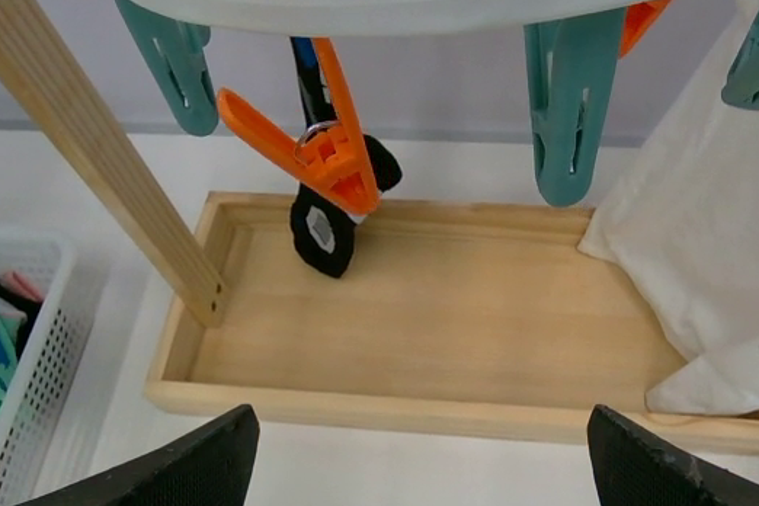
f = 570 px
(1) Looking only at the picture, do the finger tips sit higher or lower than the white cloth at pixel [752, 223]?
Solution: Lower
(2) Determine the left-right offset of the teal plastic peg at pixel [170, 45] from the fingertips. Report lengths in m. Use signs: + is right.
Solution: -0.083
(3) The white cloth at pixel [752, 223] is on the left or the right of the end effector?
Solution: right
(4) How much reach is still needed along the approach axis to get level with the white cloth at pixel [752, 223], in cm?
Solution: 26.5
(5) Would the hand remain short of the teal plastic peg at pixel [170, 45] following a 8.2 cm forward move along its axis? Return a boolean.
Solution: True
